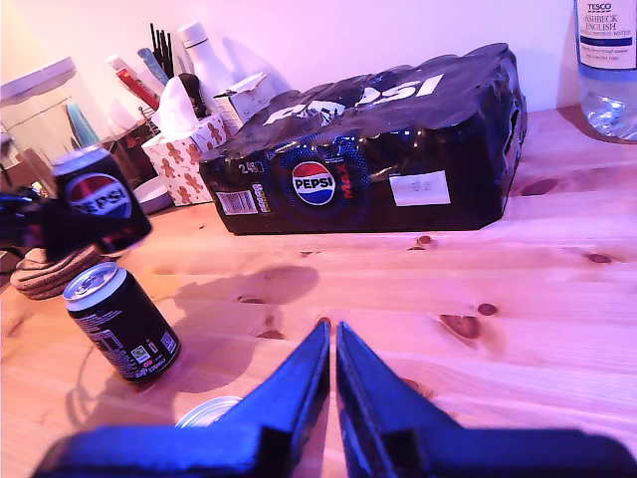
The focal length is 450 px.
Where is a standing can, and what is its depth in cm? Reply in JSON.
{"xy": [120, 321], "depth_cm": 42.4}
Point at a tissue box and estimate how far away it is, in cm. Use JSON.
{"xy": [182, 139], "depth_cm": 73.8}
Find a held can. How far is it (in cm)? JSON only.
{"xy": [100, 199], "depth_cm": 47.3}
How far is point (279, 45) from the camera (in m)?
0.77
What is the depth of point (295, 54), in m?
0.76
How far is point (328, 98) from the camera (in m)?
0.66
